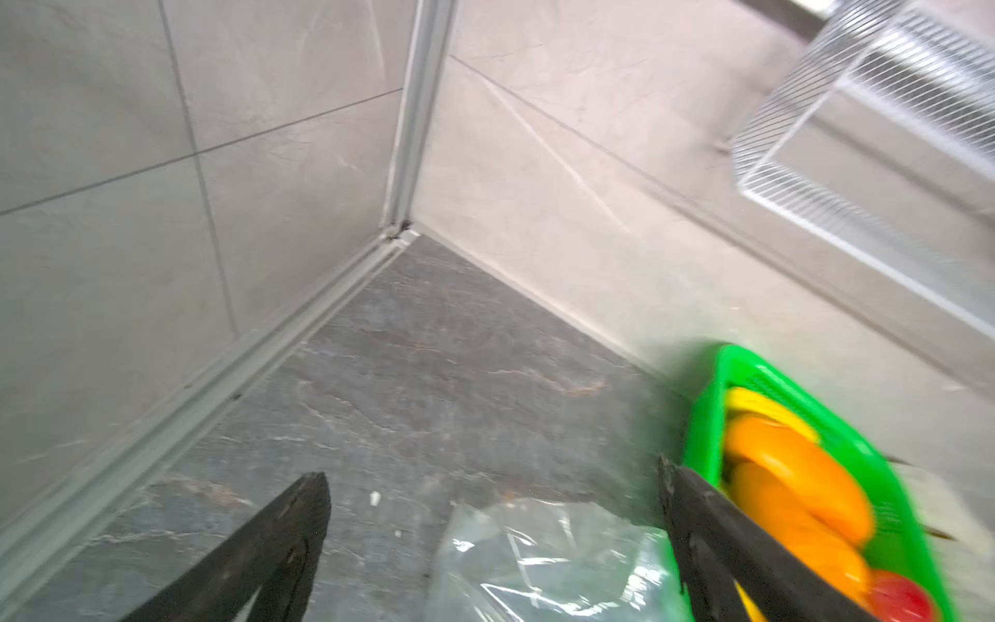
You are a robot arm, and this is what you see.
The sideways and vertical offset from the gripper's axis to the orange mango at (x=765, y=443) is 11.3 in to the right and 8.3 in down.
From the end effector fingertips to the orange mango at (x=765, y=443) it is 16.2 in.
